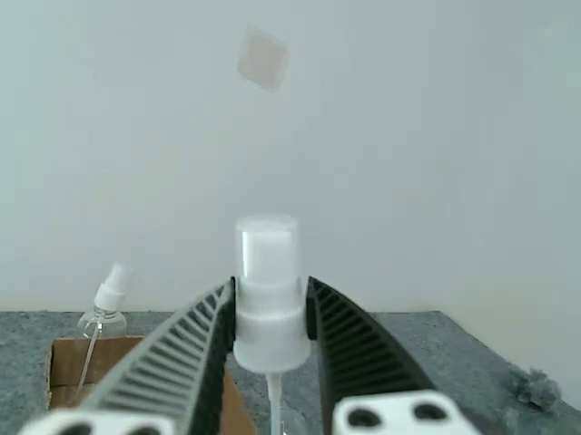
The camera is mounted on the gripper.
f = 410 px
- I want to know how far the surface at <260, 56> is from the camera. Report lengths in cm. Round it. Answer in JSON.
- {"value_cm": 52}
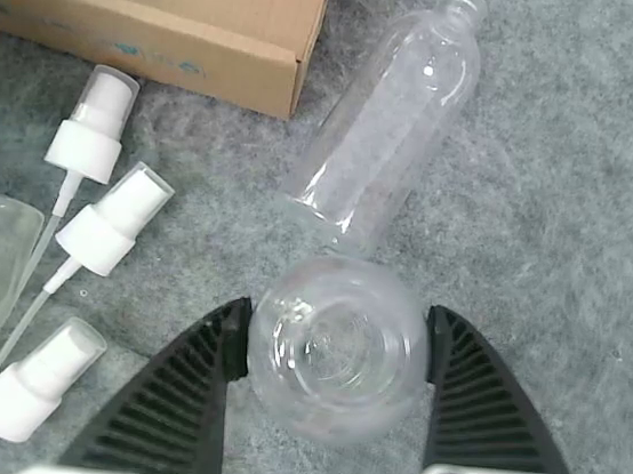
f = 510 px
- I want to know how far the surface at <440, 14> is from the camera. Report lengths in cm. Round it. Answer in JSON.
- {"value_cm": 20}
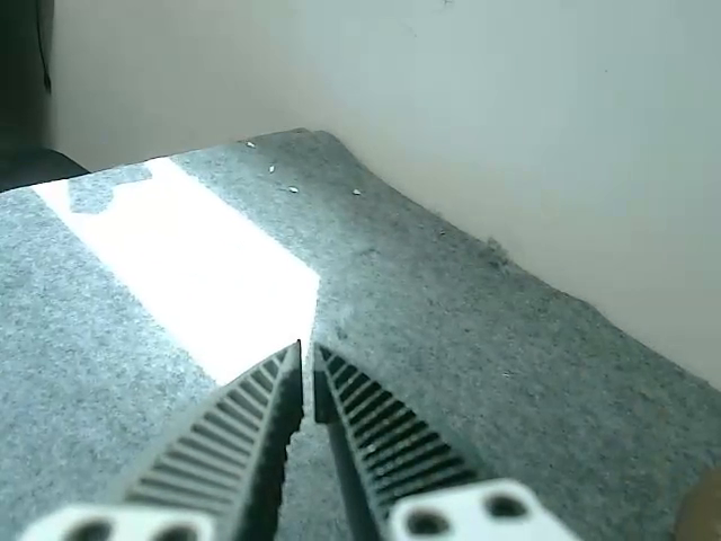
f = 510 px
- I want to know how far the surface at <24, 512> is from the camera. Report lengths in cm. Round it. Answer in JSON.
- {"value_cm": 21}
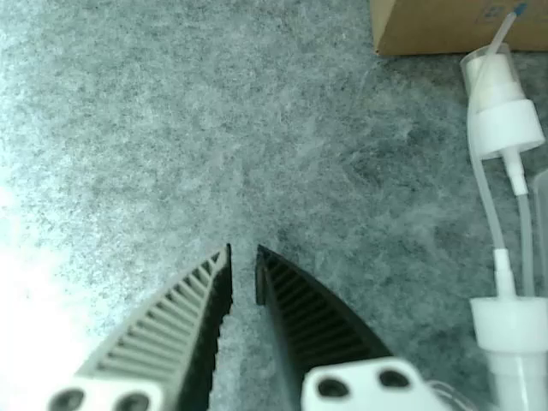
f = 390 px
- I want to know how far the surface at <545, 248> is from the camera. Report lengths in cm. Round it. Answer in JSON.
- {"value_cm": 14}
